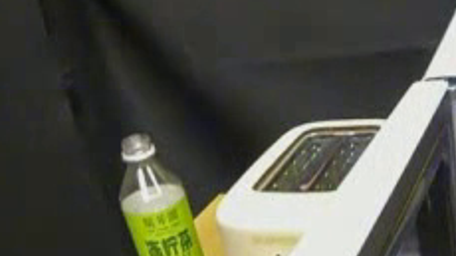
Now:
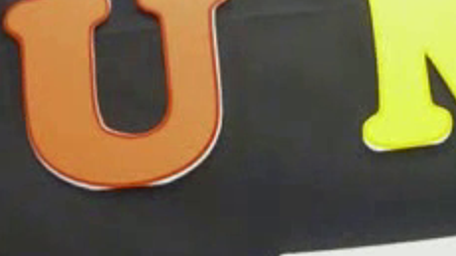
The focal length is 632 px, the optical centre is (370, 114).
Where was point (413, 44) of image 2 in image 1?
out of view
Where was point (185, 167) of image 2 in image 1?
out of view
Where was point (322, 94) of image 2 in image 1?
out of view
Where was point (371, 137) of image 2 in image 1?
out of view
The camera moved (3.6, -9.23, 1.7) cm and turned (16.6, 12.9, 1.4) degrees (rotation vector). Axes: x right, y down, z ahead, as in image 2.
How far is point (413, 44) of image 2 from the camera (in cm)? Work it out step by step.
In image 1: out of view, so can't triangulate
Estimated depth ≈ 76.3 cm
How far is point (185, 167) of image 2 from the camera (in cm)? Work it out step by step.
In image 1: out of view, so can't triangulate
Estimated depth ≈ 73.6 cm
